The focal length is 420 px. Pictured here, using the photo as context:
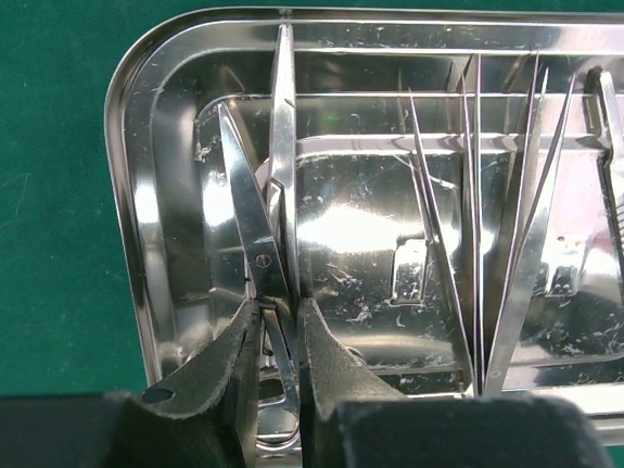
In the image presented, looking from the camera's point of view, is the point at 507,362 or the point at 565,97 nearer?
the point at 565,97

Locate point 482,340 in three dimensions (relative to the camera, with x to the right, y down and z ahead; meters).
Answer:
(0.066, 0.041, 0.165)

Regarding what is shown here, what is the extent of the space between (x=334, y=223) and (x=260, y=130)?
4.0cm

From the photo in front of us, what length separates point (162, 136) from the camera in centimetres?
13.1

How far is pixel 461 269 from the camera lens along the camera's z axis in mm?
156

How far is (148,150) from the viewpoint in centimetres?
13.1

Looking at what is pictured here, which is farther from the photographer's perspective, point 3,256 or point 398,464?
point 3,256

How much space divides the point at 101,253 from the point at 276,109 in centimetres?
7.5

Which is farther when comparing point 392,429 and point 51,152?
point 51,152

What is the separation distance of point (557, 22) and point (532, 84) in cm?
1.8

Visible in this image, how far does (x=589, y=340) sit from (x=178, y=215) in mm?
169

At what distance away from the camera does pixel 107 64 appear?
0.393 feet

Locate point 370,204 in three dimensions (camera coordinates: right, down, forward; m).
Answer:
(0.020, -0.010, 0.146)

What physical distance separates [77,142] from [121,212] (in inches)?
0.97

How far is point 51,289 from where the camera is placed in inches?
5.63

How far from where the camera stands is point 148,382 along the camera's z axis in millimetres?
159

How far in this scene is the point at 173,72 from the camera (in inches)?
4.85

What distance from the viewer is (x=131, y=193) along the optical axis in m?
0.135

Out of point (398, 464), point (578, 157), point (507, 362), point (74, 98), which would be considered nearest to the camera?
point (398, 464)

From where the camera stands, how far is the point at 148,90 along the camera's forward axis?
124 mm

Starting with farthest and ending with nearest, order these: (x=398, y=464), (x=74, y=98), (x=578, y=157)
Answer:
(x=578, y=157) > (x=74, y=98) > (x=398, y=464)

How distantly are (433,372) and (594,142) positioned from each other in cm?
10.2

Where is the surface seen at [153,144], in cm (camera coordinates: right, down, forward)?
(-5.0, -2.8, 13.1)
